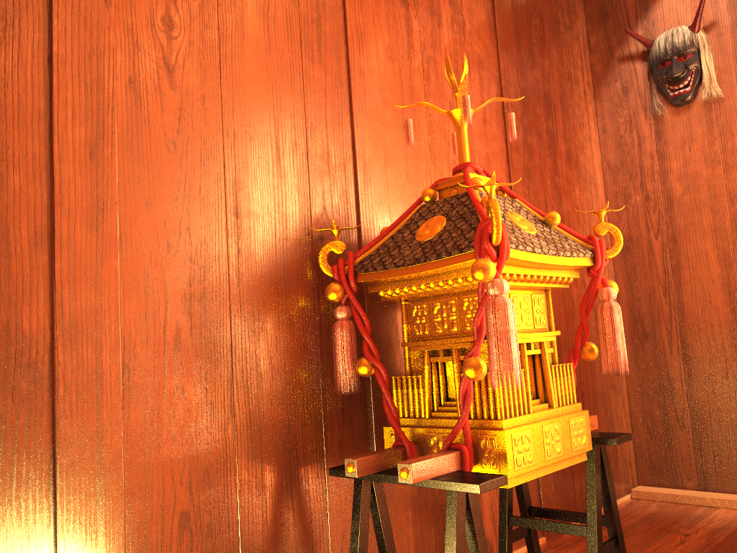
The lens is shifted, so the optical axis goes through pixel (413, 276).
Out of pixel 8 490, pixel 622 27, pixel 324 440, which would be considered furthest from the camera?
pixel 622 27

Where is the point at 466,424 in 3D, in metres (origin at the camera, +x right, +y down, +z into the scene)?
(0.12, 0.33, 1.41)

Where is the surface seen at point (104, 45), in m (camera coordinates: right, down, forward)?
(-0.66, -0.49, 1.35)

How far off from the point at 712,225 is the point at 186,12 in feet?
7.30

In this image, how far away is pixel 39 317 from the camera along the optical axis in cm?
120

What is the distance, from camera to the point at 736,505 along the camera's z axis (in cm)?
251

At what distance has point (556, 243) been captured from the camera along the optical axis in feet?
5.27

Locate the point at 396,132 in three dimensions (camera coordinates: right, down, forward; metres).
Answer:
(-0.05, -0.46, 2.01)

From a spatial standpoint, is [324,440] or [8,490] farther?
[324,440]

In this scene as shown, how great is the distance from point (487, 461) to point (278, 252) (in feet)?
2.38

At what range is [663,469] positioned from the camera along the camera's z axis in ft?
9.27

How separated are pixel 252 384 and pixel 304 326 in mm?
210

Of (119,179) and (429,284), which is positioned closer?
(119,179)

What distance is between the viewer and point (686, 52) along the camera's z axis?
276 cm

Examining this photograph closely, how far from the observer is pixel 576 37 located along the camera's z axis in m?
3.06

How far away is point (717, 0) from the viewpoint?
2.74 m

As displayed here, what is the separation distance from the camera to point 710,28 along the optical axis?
276 centimetres

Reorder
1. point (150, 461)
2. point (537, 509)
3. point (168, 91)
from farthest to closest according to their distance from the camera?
1. point (537, 509)
2. point (168, 91)
3. point (150, 461)

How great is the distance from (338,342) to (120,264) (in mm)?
557

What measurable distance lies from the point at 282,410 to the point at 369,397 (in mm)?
292

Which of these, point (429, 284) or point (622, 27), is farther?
point (622, 27)

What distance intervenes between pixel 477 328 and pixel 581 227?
162 centimetres

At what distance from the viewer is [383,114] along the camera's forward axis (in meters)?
1.98
